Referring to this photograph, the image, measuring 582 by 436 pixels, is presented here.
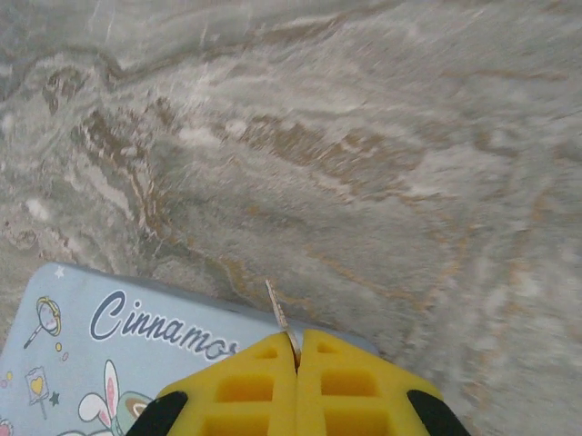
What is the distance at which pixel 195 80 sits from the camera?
0.28m

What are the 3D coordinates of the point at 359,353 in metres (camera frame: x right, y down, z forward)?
(0.015, 0.030, 0.078)

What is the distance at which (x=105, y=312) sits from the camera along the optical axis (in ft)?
0.51

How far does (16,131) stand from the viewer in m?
0.33

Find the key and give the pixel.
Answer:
(276,311)

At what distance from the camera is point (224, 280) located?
22.8 centimetres

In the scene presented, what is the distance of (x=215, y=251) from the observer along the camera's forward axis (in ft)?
0.77

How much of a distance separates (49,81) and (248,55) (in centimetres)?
20.9

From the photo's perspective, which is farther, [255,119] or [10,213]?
[10,213]

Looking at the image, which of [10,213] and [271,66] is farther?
[10,213]

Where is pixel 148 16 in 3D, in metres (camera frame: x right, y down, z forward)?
(-0.129, -0.181, 0.316)

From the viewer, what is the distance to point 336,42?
0.816 ft

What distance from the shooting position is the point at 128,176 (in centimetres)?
27.4

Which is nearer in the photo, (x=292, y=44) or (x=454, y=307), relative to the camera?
(x=454, y=307)

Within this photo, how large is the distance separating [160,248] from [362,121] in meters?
0.16

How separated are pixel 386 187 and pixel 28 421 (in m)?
0.21

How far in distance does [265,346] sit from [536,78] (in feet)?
0.72

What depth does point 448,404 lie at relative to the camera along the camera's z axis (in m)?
0.17
